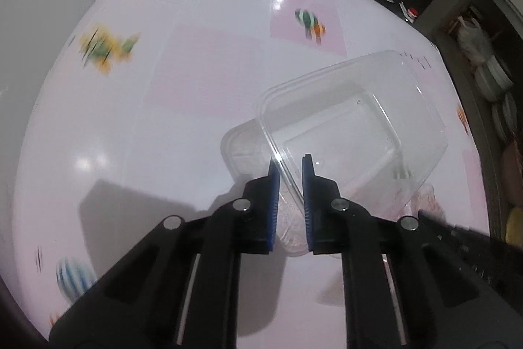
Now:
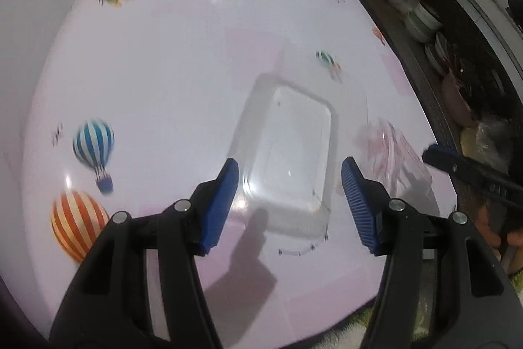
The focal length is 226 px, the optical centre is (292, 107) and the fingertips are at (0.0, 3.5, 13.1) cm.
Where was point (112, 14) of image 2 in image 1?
[97, 84]
